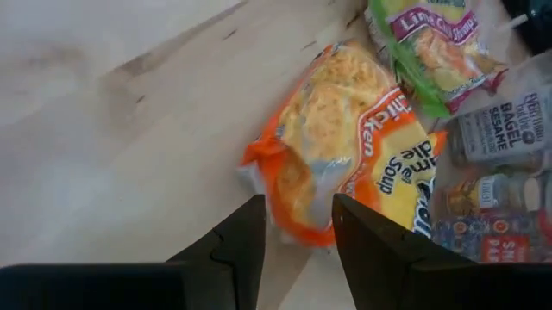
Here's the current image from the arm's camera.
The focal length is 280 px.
**Question:** Check: the spot at pixel column 294, row 229 nearer than 20 cm to camera?
**Answer:** Yes.

**Question:** Find the distance between the spot at pixel column 468, row 182 and the camera. A rough figure will do.
**Answer:** The camera is 20 cm from the spot at pixel column 468, row 182.

**Question:** From the spot at pixel column 216, row 40, how far is the spot at pixel column 455, row 198? A rough figure will do.
**Answer:** About 19 cm.

**Question:** depth from camera for the spot at pixel column 455, row 198
A rough figure will do.
**Answer:** About 20 cm.

